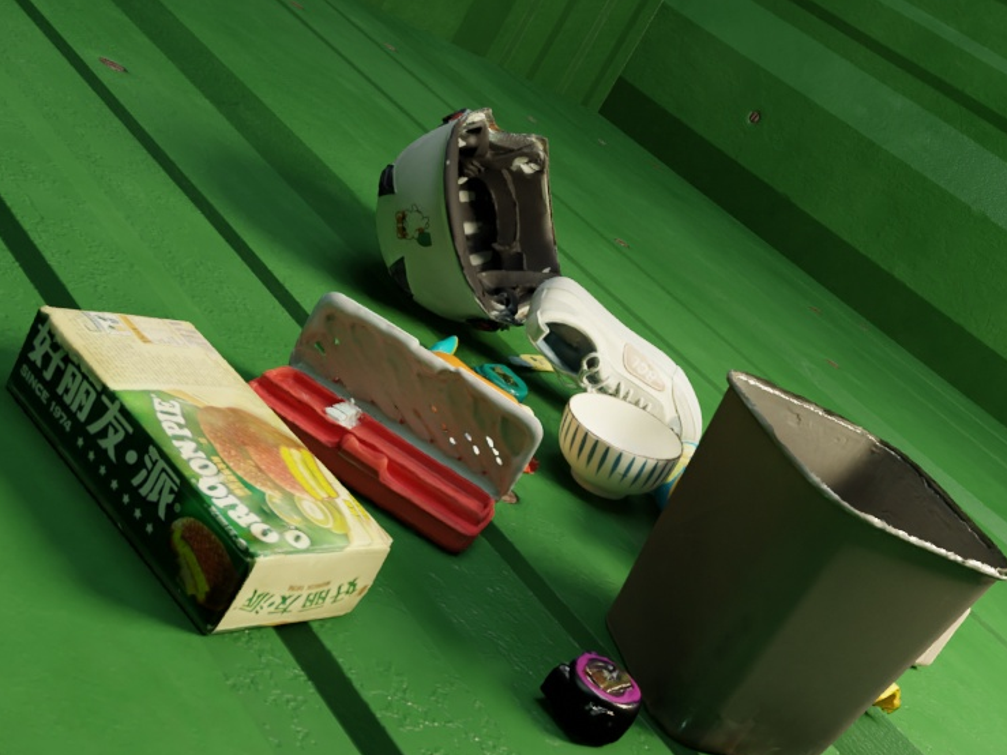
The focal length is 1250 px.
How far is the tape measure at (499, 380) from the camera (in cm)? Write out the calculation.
Opposite edges: (473, 366), (523, 401)
True size: about 6.0 cm
Size in pixels = sqrt((523 - 473)^2 + (401 - 366)^2) = 61 px
Distance = focal length * true size / size in pixels = 1250 * 6.0 / 61 = 123.0 cm
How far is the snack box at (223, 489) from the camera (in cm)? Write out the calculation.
Opposite edges: (39, 309), (331, 618)
True size: about 25.7 cm
Size in pixels = sqrt((331 - 39)^2 + (618 - 309)^2) = 425 px
Distance = focal length * true size / size in pixels = 1250 * 25.7 / 425 = 75.6 cm
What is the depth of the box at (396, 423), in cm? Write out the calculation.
Opposite edges: (292, 352), (510, 494)
True size: about 19.2 cm
Size in pixels = sqrt((510 - 292)^2 + (494 - 352)^2) = 260 px
Distance = focal length * true size / size in pixels = 1250 * 19.2 / 260 = 92.3 cm
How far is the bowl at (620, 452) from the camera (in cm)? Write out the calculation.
Opposite edges: (559, 445), (682, 445)
True size: about 11.4 cm
Size in pixels = 682 - 559 = 123 px
Distance = focal length * true size / size in pixels = 1250 * 11.4 / 123 = 115.9 cm
